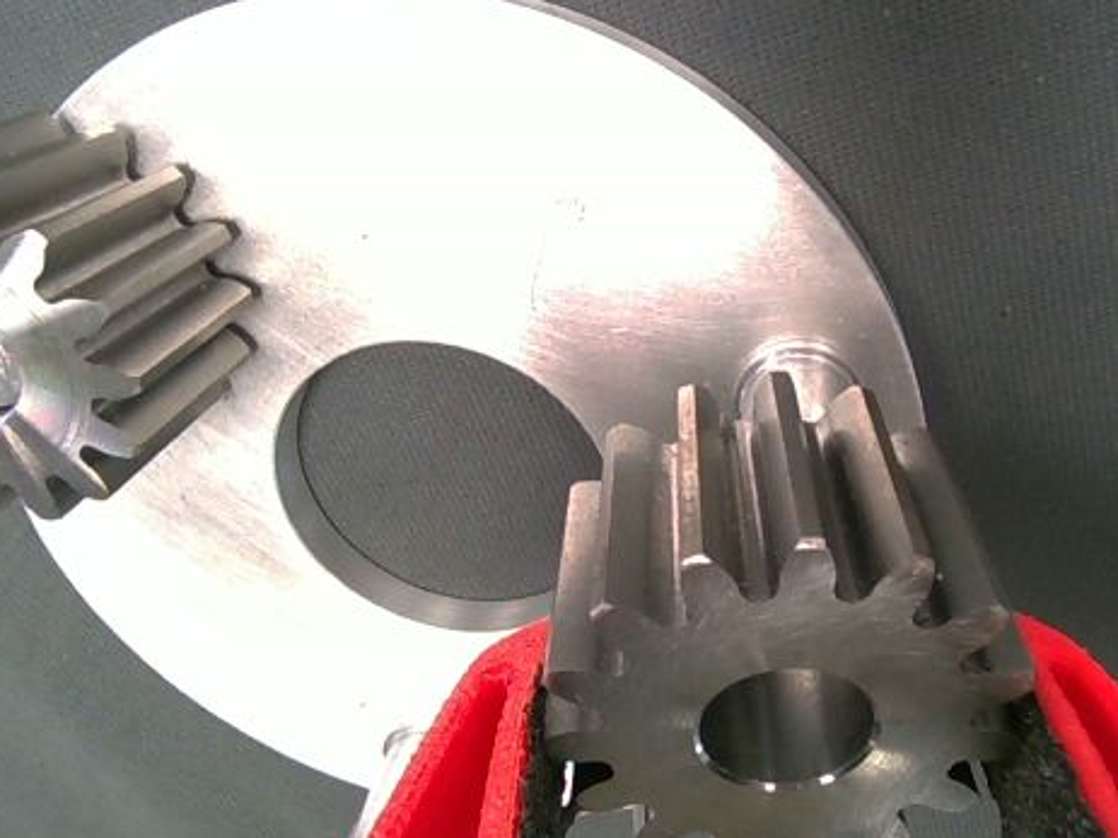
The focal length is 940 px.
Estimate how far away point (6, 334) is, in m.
0.096
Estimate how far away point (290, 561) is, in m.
0.147
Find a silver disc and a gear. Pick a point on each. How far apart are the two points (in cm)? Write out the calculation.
Silver disc: at (479, 172), depth ≈ 11.2 cm
Gear: at (71, 336), depth ≈ 9.6 cm
Gap in the image plane ≈ 4.5 cm
Depth gap = 11.2 − 9.6 = 1.6 cm
Distance = √(gap in the image plane² + depth gap²) = √(4.5² + 1.6²) = 4.8 cm
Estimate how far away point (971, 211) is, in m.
0.116
